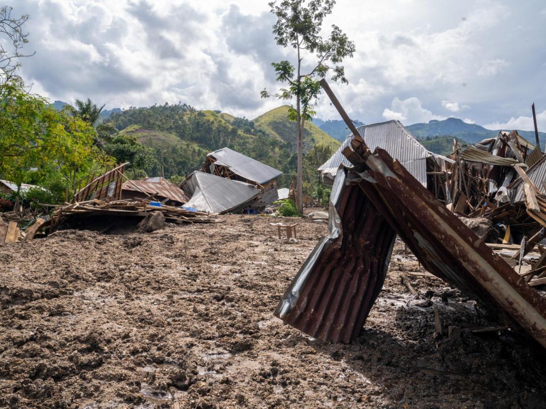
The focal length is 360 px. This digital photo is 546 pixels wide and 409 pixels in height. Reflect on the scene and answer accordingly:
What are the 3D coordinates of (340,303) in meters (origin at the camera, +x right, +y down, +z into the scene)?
(0.66, 0.98, 3.56)

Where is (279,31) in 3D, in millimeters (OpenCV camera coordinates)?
(377, -9951, 20719)

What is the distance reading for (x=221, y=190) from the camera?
21774mm

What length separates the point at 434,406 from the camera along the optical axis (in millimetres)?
2524

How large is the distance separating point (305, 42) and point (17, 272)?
19074 mm

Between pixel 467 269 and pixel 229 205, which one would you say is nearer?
pixel 467 269

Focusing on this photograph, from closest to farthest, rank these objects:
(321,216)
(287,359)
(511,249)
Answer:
(287,359)
(511,249)
(321,216)

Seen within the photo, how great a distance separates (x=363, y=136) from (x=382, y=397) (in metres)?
18.3

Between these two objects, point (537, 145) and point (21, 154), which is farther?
point (21, 154)

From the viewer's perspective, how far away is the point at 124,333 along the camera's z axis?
3.74 m

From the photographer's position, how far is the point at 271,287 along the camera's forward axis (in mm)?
5453

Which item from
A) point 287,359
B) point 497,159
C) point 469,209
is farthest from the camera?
point 469,209

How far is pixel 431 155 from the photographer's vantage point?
54.4 ft

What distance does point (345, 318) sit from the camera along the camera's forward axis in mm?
3590

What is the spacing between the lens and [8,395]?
8.74 feet

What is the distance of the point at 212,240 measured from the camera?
9.78 metres

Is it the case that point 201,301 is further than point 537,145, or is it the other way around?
point 537,145

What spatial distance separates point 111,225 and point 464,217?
989 cm

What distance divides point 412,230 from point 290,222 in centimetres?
1207

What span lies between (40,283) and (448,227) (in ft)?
17.5

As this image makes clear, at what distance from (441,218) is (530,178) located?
23.1ft

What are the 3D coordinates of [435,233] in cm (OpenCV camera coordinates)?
(120, 21, 265)

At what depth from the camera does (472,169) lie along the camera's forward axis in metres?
12.0
